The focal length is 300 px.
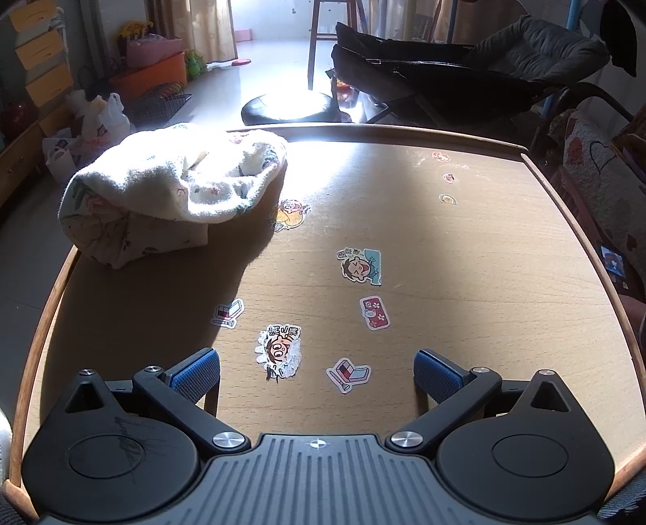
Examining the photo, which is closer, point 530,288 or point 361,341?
point 361,341

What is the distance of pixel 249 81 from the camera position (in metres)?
1.75

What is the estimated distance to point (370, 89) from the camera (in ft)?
2.04

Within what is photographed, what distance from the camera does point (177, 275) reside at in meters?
0.19

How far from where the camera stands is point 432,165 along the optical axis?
26.5 centimetres

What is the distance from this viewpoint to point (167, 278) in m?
0.18

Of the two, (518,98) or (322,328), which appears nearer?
(322,328)

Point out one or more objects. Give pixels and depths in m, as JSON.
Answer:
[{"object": "stickered wooden tabletop", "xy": [464, 259], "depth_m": 0.197}, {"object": "crumpled cream floral-print blanket", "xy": [161, 190], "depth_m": 0.143}]

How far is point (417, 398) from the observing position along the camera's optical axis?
142mm

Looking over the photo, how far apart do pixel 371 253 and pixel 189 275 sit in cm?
12.1

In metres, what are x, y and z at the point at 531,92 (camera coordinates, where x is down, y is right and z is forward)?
(-0.460, 0.522, 0.494)

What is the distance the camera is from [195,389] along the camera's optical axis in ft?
0.36

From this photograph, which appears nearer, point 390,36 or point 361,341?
point 361,341

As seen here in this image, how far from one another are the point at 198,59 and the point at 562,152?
100.16 inches

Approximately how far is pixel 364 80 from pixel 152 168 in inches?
24.08

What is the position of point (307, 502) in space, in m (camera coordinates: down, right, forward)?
(0.039, -0.002, 0.043)

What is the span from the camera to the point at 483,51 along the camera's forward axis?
0.71m

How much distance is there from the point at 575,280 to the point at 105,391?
1.005 ft
